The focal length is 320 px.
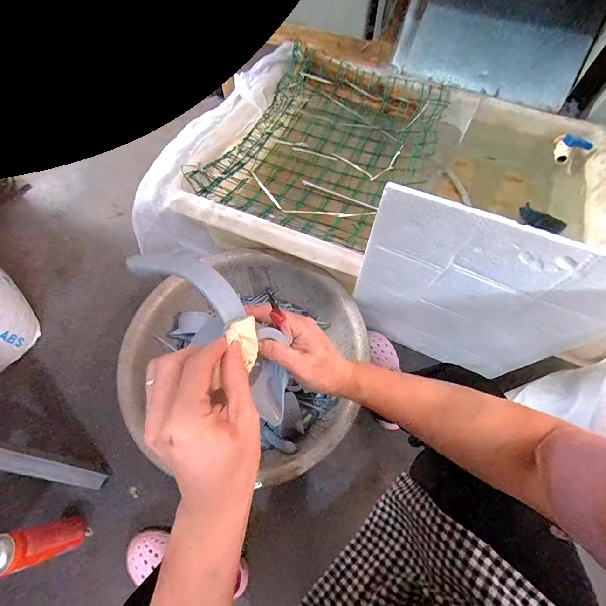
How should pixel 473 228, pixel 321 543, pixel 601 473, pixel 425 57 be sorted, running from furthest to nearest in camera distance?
pixel 425 57 → pixel 321 543 → pixel 473 228 → pixel 601 473

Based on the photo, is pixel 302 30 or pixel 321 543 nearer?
pixel 321 543

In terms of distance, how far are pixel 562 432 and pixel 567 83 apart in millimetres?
1236

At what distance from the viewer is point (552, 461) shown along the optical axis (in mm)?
286

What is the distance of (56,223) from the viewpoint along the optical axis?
3.720ft

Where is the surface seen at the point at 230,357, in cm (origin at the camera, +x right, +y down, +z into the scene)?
(-5.6, 4.2, 24.6)

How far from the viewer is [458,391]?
0.337m

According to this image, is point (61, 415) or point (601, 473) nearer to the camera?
point (601, 473)

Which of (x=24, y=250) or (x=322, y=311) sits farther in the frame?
(x=24, y=250)

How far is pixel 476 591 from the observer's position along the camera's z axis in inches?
13.09

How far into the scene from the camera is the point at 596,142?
0.922 meters

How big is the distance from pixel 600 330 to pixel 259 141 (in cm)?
97.9

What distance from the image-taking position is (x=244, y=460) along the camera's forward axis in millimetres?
212

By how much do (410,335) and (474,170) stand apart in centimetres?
67.8

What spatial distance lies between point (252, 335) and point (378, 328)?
671 millimetres

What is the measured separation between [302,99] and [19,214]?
3.448 feet

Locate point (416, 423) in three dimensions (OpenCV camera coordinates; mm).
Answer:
(116, 123, 330)

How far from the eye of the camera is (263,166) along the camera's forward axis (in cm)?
97.2

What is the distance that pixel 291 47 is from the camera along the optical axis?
3.470 ft

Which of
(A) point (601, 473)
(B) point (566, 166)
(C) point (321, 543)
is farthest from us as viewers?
(B) point (566, 166)

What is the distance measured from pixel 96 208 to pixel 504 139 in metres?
1.423

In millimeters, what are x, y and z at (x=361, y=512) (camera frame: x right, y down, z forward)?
(136, 491, 755)

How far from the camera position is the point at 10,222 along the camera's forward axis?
1.086 m
